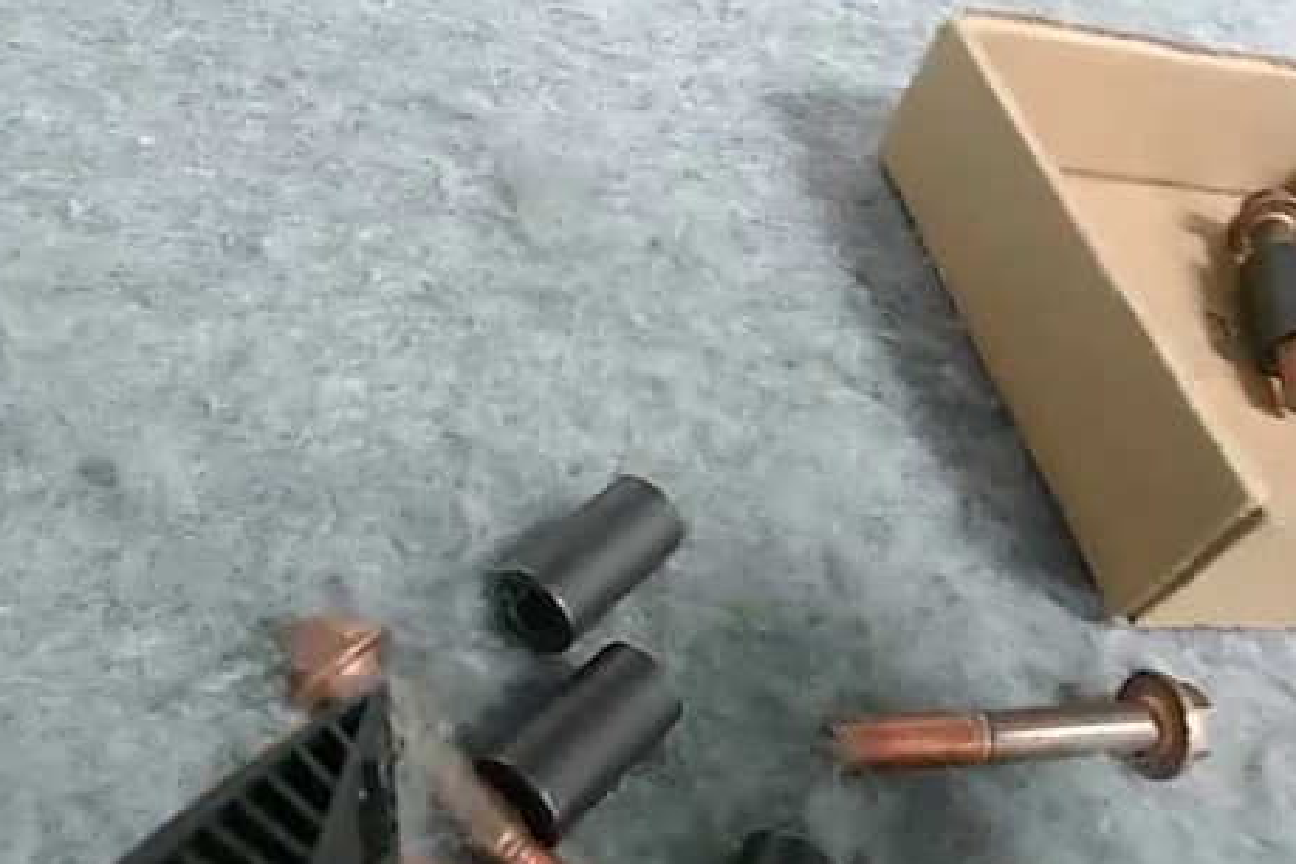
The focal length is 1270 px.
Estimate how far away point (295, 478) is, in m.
0.22
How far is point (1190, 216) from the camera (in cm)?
32.3
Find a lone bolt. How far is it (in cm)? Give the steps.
Position in the image: (1023, 735)
Endpoints: (843, 717), (1204, 728)
Size in the image = √((1204 − 843)² + (728 − 717)²) = 361 px
Actual size ≈ 6.2 cm
Depth = focal length × actual size / size in the image = 1270 × 6.2 / 361 = 21.8 cm
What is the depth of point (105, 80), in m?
0.27
